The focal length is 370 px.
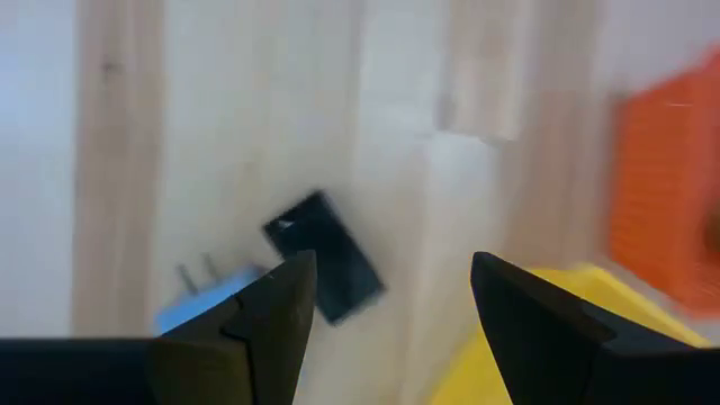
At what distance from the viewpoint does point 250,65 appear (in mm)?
179

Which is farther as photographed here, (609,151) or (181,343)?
(609,151)

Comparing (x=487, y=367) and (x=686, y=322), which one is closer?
(x=487, y=367)

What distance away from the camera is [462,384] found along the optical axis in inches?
7.12

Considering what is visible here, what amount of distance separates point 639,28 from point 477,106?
99mm

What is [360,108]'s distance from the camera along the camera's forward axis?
7.34 inches

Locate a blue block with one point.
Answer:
(216, 295)

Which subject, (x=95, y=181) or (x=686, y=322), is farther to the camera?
(x=686, y=322)

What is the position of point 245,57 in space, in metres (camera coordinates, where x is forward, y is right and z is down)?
(0.178, -0.056, -0.071)

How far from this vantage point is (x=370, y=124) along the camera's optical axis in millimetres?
188

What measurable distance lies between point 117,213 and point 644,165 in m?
0.27

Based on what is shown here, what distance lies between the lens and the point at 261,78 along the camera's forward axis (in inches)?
7.09

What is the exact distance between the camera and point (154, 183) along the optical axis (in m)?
0.18

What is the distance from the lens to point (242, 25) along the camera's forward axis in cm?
17.7

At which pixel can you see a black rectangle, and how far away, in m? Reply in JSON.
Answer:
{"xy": [326, 262], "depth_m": 0.176}

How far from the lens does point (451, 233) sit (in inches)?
7.80

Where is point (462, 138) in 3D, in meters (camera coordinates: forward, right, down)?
(0.193, 0.054, -0.034)

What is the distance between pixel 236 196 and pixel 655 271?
20.5 centimetres

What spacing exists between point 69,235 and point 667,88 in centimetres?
29.9
